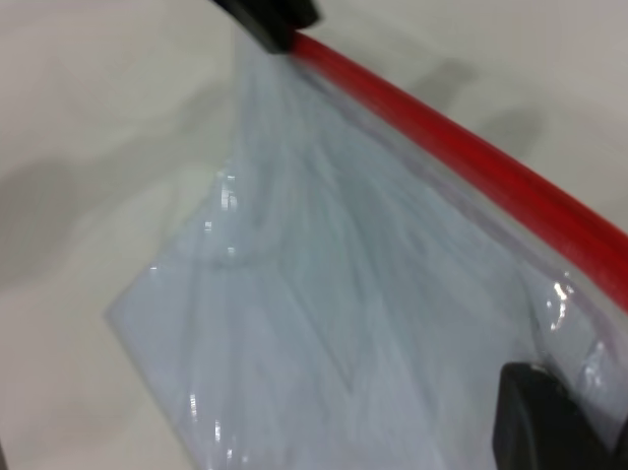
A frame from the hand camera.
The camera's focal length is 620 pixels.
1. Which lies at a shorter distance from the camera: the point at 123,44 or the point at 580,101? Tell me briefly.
It looks like the point at 580,101 is nearer.
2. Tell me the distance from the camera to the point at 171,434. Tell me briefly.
The depth is 0.345 meters.
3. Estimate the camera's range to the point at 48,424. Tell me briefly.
The point at 48,424 sits about 0.385 meters away.
